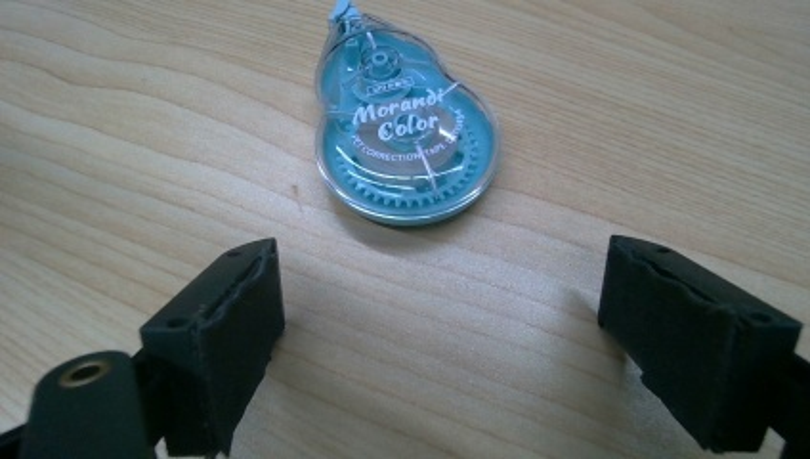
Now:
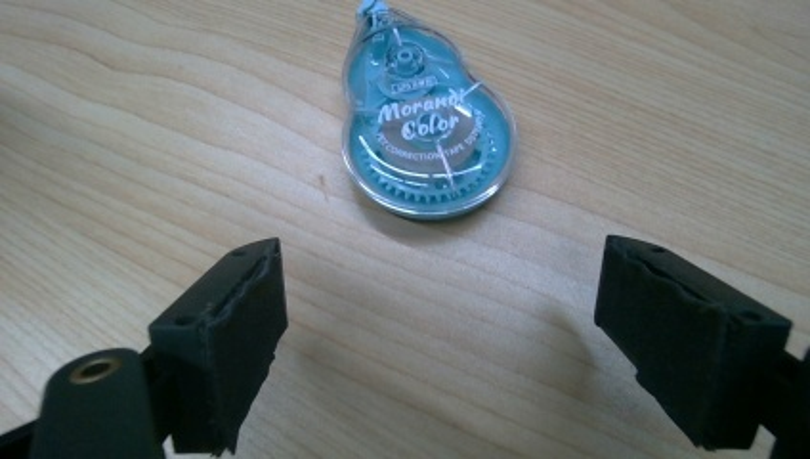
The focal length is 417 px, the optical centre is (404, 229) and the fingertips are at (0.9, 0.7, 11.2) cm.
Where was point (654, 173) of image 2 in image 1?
[643, 169]
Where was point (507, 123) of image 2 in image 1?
[489, 123]
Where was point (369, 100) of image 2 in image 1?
[344, 103]
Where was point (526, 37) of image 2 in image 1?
[503, 41]
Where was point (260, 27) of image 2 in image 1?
[230, 39]
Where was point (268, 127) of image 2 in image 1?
[237, 137]
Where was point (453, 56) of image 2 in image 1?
[430, 58]
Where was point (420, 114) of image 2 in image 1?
[397, 115]
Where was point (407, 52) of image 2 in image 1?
[382, 55]
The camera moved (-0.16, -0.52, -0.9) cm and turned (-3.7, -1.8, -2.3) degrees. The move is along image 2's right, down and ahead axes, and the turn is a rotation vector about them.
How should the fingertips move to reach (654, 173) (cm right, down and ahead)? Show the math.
Same point in image 1: (643, 169)
Lens distortion: small
Without the rotation = (643, 169) rotated by (3.7, 1.8, 2.3) degrees = (666, 150)
Disparity in y = 150 − 173 = -23 px
Pixels from centre = 150 − 229 = -79 px
Depth = (focal length × move down − pixels from centre × move ahead) ÷ disparity = (417 × (-0.52) − (-79) × (-0.9)) ÷ (-23) = (-216.84 − 71.1) ÷ (-23) = -287.94 ÷ (-23) = 12.5 cm
Right of the camera = (x − centre x) × depth ÷ focal length = (654 − 404) × 12.5 ÷ 417 = 7.5 cm
Down from the camera = (y − centre y) × depth ÷ focal length = (173 − 229) × 12.5 ÷ 417 = -1.7 cm
From the fingertips = (right, down, depth) − fingertips = (7.5, -1.7, 12.5) − (0.9, 0.7, 11.2) = (6.6, -2.4, 1.3) cm
Between the fingers? no
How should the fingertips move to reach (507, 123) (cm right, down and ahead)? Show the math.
Same point in image 1: (489, 123)
Lens distortion: small
Without the rotation = (489, 123) rotated by (3.7, 1.8, 2.3) degrees = (509, 97)
Disparity in y = 97 − 123 = -26 px
Pixels from centre = 97 − 229 = -132 px
Depth = (focal length × move down − pixels from centre × move ahead) ÷ disparity = (417 × (-0.52) − (-132) × (-0.9)) ÷ (-26) = (-216.84 − 118.8) ÷ (-26) = -335.64 ÷ (-26) = 12.9 cm
Right of the camera = (x − centre x) × depth ÷ focal length = (507 − 404) × 12.9 ÷ 417 = 3.2 cm
Down from the camera = (y − centre y) × depth ÷ focal length = (123 − 229) × 12.9 ÷ 417 = -3.3 cm
From the fingertips = (right, down, depth) − fingertips = (3.2, -3.3, 12.9) − (0.9, 0.7, 11.2) = (2.3, -4.0, 1.7) cm
Between the fingers? no
